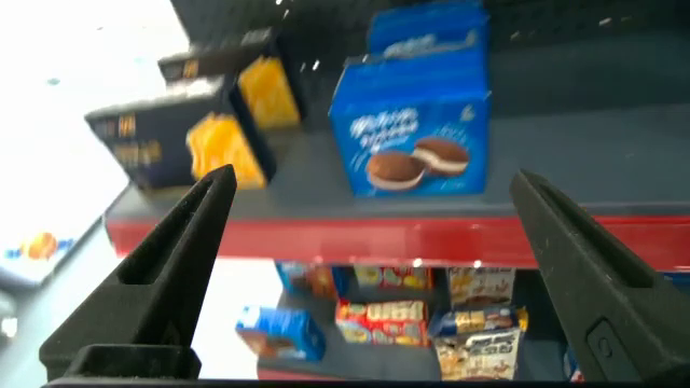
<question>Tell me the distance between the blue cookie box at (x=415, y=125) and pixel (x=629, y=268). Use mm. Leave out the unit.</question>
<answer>191</answer>
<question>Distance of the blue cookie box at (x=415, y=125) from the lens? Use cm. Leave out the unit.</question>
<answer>26.0</answer>
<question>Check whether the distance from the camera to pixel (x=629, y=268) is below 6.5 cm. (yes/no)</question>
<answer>No</answer>
